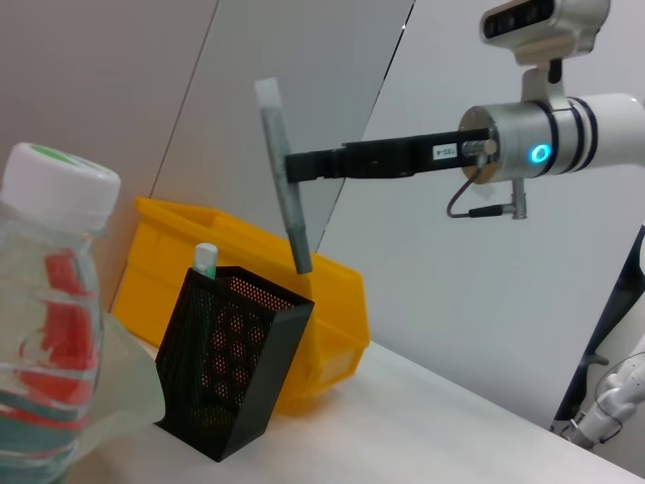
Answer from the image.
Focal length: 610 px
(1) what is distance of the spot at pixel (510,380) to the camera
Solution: 838 mm
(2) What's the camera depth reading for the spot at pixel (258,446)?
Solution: 445 mm
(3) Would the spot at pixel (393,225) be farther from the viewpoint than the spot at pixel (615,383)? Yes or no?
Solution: no
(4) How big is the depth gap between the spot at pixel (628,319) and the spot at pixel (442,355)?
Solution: 1476 mm
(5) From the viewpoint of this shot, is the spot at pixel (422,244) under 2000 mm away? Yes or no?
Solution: yes
